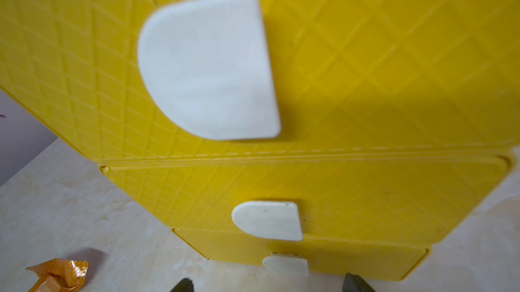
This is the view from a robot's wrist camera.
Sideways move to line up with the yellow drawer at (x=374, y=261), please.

right: 77 millimetres

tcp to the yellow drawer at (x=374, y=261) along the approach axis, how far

45 millimetres

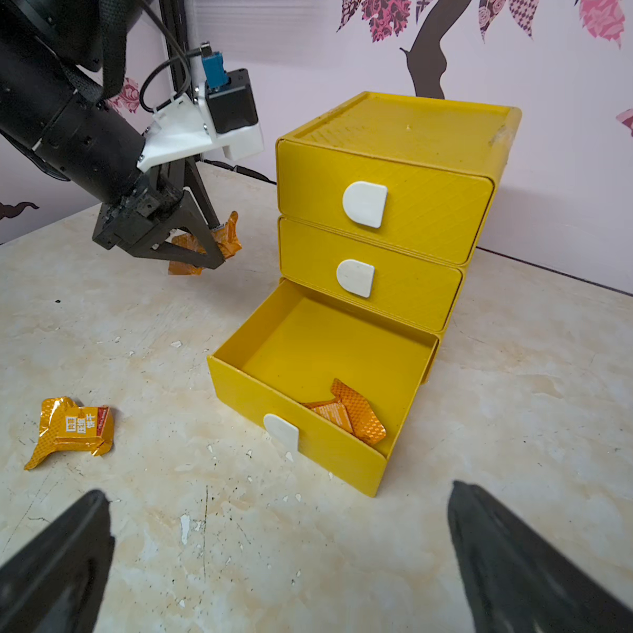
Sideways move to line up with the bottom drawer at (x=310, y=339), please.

right: 32 millimetres

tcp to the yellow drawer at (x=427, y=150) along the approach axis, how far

272 millimetres

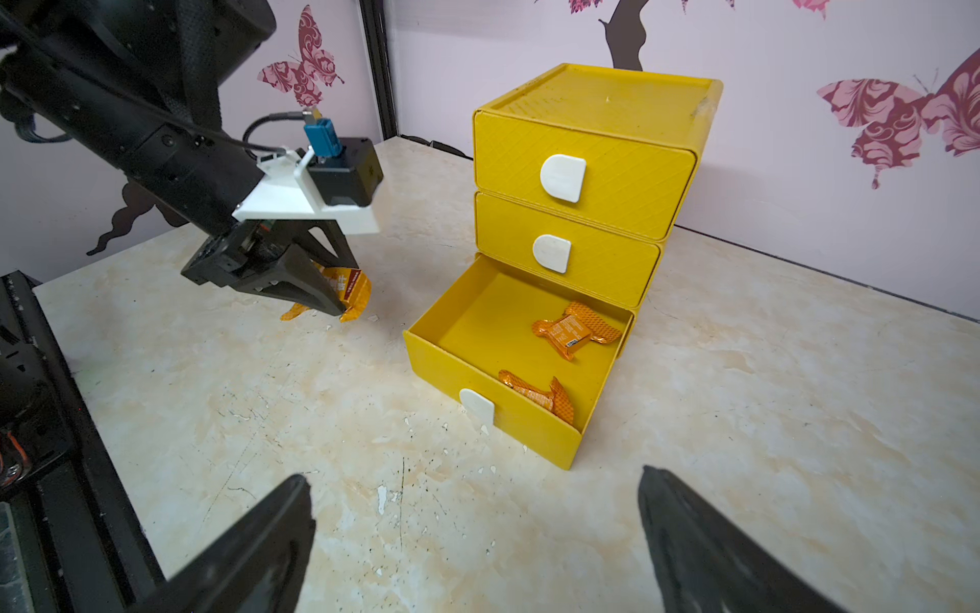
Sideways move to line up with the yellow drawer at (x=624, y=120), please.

right: 124 millimetres

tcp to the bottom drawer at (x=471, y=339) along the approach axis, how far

289 millimetres

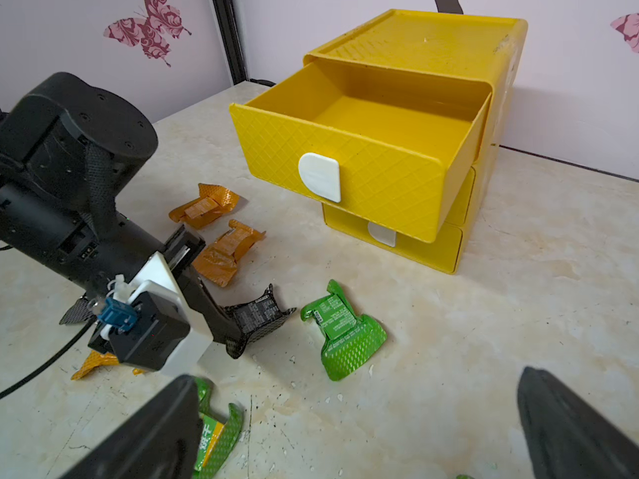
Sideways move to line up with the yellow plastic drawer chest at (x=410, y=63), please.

right: 44 millimetres

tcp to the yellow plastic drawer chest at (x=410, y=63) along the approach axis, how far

272 millimetres

